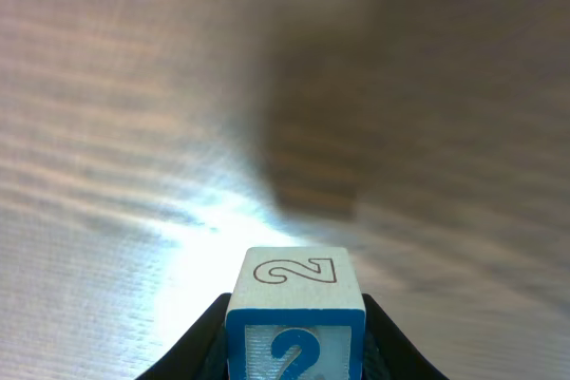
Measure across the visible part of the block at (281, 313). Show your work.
Physical size ≈ 3.0 cm
Endpoints: (227, 313), (364, 313)
Size in the image = 364 - 227 = 137 px
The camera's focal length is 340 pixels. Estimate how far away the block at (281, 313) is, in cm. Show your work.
Depth = focal length * physical size / size in the image = 340 * 3.0 / 137 = 7.4 cm
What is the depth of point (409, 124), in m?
0.133
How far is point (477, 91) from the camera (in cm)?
12.9
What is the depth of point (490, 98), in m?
0.130
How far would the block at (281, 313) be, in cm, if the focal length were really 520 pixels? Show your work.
Depth = focal length * physical size / size in the image = 520 * 3.0 / 137 = 11.4 cm
